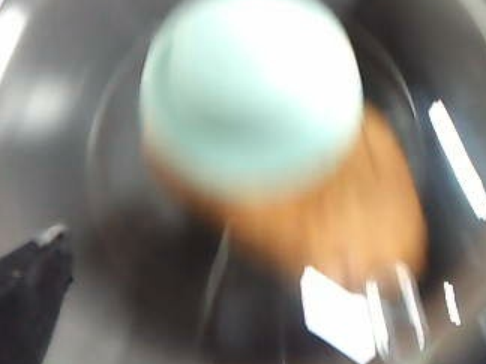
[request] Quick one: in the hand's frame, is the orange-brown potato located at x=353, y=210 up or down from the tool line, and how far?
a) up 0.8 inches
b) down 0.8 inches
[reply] b
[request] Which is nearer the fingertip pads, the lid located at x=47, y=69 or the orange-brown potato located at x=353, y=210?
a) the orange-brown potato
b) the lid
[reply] a
